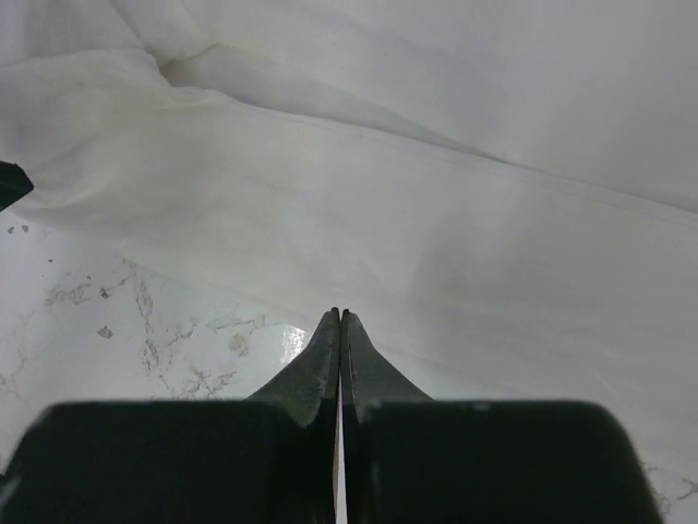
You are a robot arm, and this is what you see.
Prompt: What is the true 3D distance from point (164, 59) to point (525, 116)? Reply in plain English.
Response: Around 19.0 cm.

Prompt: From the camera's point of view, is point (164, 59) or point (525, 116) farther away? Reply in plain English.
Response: Point (164, 59), I'd say.

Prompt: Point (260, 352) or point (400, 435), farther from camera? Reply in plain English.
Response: Point (260, 352), by depth.

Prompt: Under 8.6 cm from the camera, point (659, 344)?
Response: No

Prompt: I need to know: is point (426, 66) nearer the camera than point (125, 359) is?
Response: Yes

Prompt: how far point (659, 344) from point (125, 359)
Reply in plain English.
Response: Around 28.8 cm.

